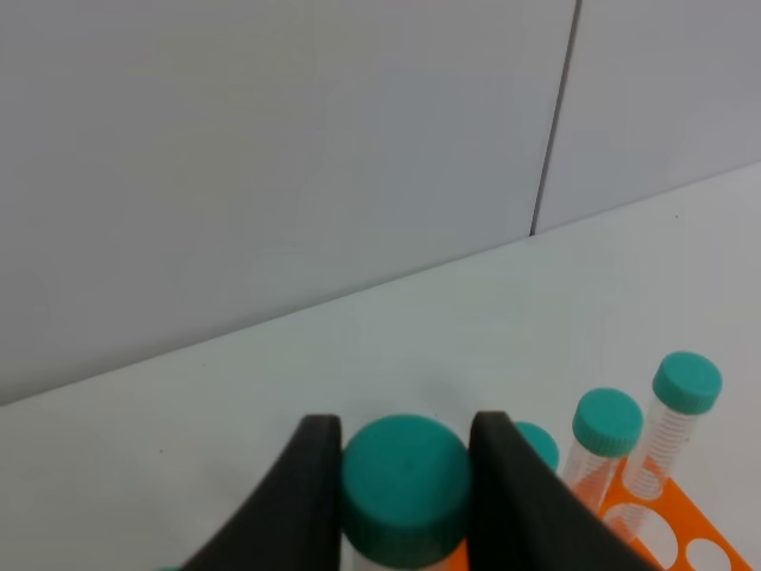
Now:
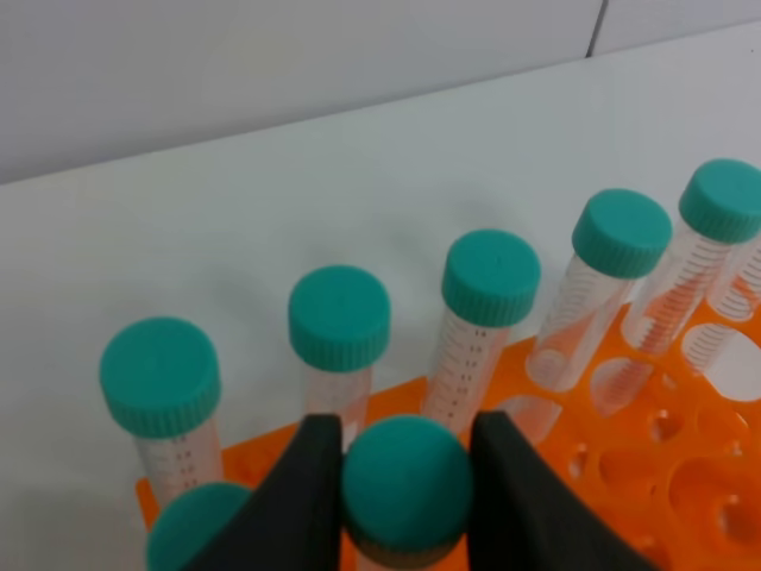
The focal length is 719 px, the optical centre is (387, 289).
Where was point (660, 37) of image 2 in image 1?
[595, 211]
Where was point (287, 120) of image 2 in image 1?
[272, 313]
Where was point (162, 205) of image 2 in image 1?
[164, 404]
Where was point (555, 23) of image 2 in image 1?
[499, 212]
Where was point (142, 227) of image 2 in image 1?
[147, 427]
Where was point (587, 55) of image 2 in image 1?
[531, 233]
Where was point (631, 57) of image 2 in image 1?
[571, 231]
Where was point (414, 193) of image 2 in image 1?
[383, 374]
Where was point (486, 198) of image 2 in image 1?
[447, 374]
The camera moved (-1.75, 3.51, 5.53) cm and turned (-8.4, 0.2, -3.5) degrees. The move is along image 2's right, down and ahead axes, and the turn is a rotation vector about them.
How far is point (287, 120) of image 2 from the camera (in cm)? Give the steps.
Same point in image 1: (272, 313)
Lens distortion: small
Without the rotation = (272, 313) rotated by (8.4, -0.2, 3.5) degrees = (271, 200)
Shift in y = 200 - 120 = 80 px
Pixels from centre = 200 - 289 = -89 px
Depth = (focal length × move down - pixels from centre × move ahead) / shift = (719 × 3.51 - (-89) × 5.53) / 80 = (2523.69 - (-492.17)) / 80 = 3015.86 / 80 = 37.7 cm
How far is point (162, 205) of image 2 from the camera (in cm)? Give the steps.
Same point in image 1: (164, 404)
Lens distortion: small
Without the rotation = (164, 404) rotated by (8.4, -0.2, 3.5) degrees = (160, 284)
Shift in y = 284 - 205 = 79 px
Pixels from centre = 284 - 289 = -5 px
Depth = (focal length × move down - pixels from centre × move ahead) / shift = (719 × 3.51 - (-5) × 5.53) / 79 = (2523.69 - (-27.65)) / 79 = 2551.34 / 79 = 32.3 cm
